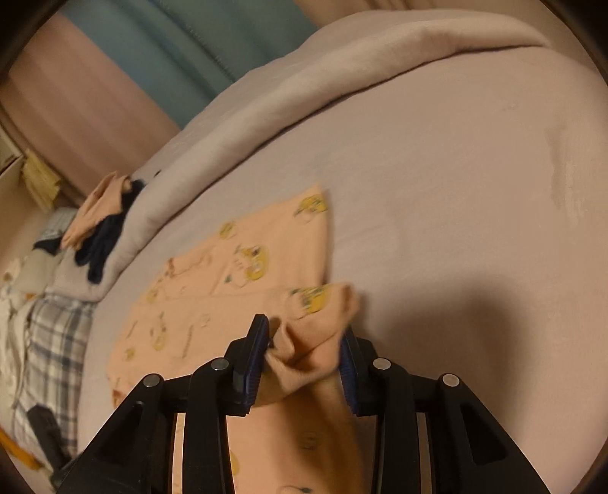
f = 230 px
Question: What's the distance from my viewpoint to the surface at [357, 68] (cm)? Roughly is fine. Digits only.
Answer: 22

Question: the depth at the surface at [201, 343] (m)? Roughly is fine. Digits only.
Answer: 0.16

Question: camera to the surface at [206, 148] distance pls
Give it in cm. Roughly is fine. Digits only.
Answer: 29

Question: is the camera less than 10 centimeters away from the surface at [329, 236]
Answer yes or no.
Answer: No

